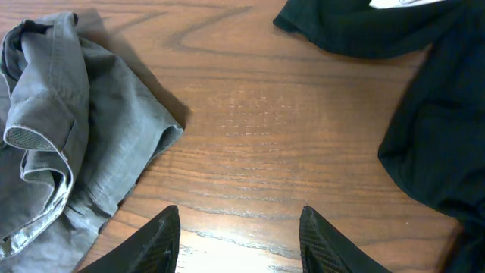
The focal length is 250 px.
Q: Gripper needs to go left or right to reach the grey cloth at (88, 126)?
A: Left.
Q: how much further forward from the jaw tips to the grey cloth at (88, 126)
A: 0.196 m.
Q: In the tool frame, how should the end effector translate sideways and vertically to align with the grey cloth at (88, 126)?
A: Left: 0.182 m and down: 0.040 m.
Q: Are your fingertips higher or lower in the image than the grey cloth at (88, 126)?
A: Lower.
